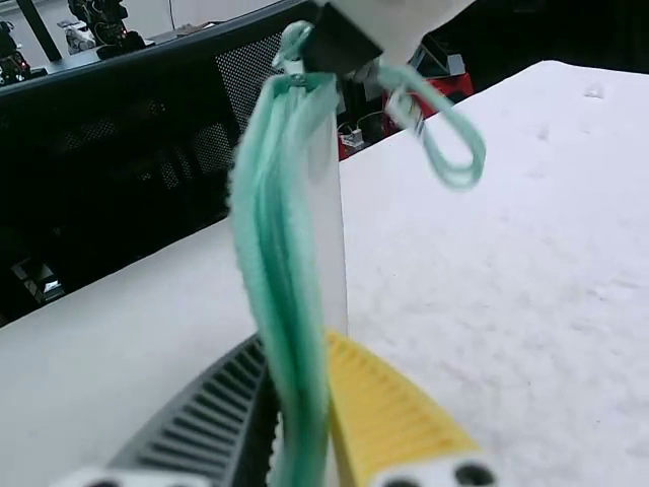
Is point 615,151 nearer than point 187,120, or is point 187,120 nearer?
point 615,151

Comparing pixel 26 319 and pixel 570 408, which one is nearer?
pixel 570 408

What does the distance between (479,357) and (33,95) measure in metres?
0.453

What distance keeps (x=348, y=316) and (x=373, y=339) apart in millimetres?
33

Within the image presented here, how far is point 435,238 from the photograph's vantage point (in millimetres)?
413

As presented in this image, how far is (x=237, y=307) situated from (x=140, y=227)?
297 mm

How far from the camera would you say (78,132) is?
498 mm

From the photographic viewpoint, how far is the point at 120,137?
0.532m

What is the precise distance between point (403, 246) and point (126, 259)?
415mm

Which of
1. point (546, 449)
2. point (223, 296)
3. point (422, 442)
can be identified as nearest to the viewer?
point (422, 442)

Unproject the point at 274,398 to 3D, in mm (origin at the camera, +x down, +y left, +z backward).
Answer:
(38, 12, -113)

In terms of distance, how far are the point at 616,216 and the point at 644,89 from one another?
0.279 m

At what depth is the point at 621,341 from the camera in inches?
11.43

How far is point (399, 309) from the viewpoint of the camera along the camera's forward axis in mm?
354

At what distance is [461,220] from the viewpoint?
0.427 metres

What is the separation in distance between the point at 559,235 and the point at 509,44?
4.659 ft

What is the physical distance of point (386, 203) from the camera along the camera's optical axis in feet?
1.569

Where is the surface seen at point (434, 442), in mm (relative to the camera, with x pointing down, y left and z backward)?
(38, -21, -87)

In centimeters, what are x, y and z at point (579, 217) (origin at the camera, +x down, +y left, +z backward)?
(-2.2, -21.9, -39.5)

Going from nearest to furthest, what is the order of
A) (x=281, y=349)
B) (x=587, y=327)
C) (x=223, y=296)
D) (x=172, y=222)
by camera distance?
(x=281, y=349) < (x=587, y=327) < (x=223, y=296) < (x=172, y=222)

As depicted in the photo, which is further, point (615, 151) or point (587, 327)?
point (615, 151)

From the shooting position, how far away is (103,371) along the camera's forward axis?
368 mm

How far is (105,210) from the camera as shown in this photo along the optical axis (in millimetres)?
588
